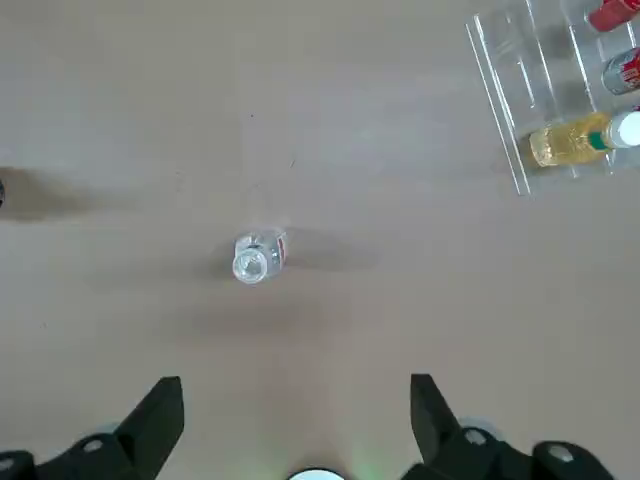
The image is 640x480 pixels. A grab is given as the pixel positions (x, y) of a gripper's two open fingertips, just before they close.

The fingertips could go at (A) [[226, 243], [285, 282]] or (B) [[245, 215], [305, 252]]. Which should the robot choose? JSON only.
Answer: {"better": "A", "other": "misses"}

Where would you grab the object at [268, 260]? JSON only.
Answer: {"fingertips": [[256, 240], [258, 285]]}

